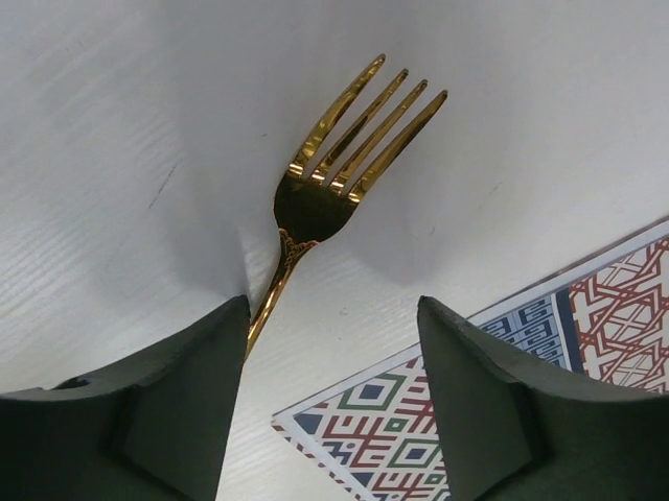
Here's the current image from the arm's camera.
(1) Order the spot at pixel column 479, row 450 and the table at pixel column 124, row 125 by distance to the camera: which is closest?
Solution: The spot at pixel column 479, row 450
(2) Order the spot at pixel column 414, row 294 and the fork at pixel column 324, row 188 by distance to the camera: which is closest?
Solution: The fork at pixel column 324, row 188
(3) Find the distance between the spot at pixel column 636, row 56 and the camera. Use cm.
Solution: 13 centimetres
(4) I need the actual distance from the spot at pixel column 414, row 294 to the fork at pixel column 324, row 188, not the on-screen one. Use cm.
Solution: 6 centimetres
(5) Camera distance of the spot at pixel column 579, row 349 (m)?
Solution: 0.20 metres
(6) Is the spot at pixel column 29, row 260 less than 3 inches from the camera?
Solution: Nope
